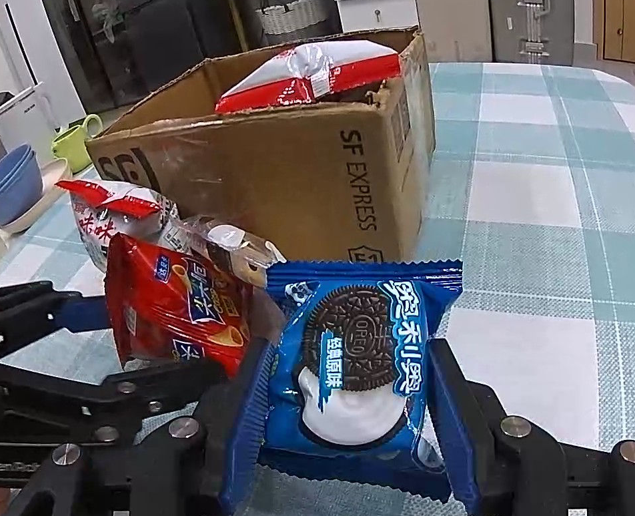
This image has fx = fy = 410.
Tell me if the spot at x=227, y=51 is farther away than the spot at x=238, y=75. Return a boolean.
True
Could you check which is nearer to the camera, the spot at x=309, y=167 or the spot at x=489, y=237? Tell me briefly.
The spot at x=309, y=167.
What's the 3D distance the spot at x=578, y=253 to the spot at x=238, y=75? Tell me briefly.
approx 0.292 m
